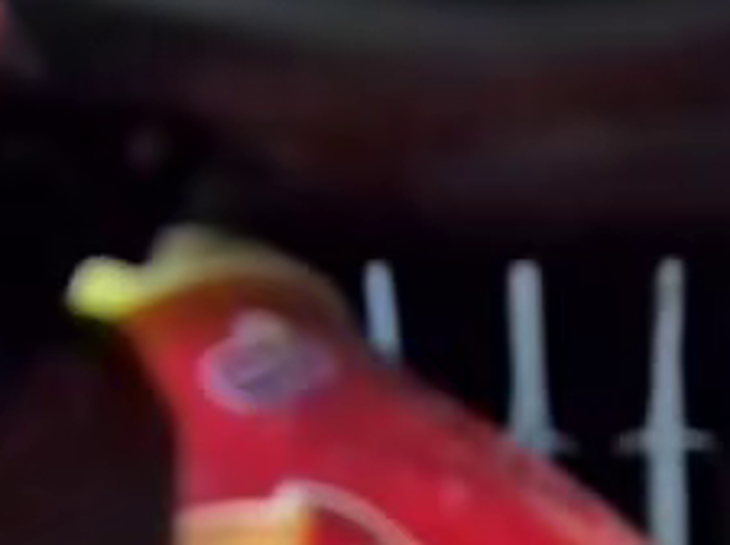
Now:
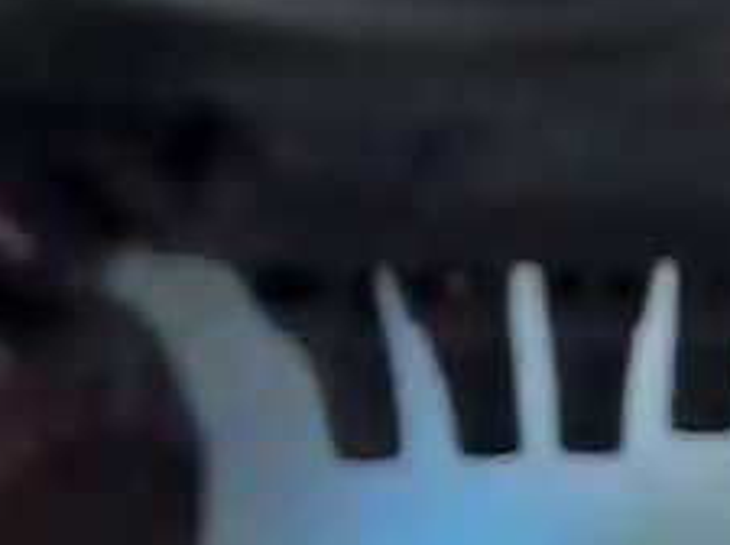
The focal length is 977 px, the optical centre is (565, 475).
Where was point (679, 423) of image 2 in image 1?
on the gripper
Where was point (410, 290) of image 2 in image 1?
on the gripper
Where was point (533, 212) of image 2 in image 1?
on the gripper
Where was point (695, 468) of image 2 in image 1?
hidden
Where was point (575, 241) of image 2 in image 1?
on the gripper
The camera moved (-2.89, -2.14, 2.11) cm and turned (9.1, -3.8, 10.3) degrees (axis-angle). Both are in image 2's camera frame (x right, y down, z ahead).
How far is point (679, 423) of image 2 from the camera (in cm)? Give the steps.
In image 1: it moves with the camera, so can't triangulate
Estimated depth ~ 12.3 cm
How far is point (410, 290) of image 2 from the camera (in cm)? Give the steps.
In image 1: it moves with the camera, so can't triangulate
Estimated depth ~ 8.8 cm
